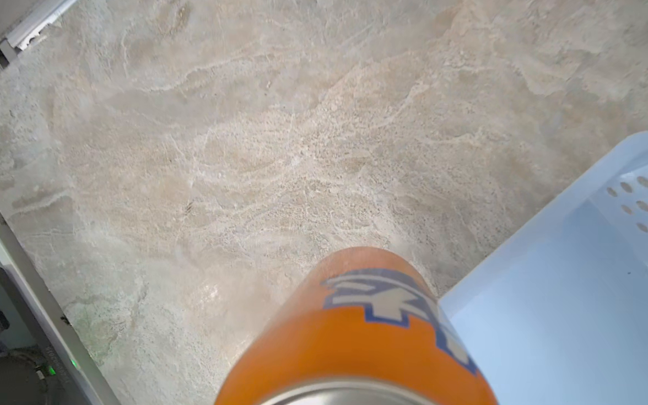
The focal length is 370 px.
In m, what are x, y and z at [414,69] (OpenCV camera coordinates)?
(0.074, -0.099, 0.301)

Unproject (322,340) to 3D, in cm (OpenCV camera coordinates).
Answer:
(0.0, 2.4, 6.9)

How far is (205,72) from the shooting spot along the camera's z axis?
334 millimetres

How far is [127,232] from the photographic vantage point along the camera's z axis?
0.331m

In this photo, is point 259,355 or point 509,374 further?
point 509,374

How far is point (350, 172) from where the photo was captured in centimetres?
30.1

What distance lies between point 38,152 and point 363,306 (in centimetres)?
38.5

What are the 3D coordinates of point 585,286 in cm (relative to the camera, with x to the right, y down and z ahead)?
(19.3, 5.8, 25.5)

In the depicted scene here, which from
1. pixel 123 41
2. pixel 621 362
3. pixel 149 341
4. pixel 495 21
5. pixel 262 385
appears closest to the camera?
pixel 262 385

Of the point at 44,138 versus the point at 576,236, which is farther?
the point at 44,138

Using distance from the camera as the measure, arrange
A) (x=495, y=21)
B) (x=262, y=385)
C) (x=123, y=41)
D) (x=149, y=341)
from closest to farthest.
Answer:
(x=262, y=385)
(x=495, y=21)
(x=149, y=341)
(x=123, y=41)

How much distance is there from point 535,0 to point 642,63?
0.092 meters

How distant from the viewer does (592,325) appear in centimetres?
25.2

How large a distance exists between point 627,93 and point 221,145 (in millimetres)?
323

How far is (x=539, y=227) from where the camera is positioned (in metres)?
0.193

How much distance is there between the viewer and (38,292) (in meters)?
0.342

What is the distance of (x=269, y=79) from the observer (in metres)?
0.323

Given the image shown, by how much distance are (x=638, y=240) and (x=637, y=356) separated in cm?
7.8

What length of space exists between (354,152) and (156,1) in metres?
0.219

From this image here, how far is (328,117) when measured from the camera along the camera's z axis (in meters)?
0.310

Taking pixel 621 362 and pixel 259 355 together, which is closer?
pixel 259 355

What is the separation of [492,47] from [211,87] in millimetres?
233

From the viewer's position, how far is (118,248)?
332mm
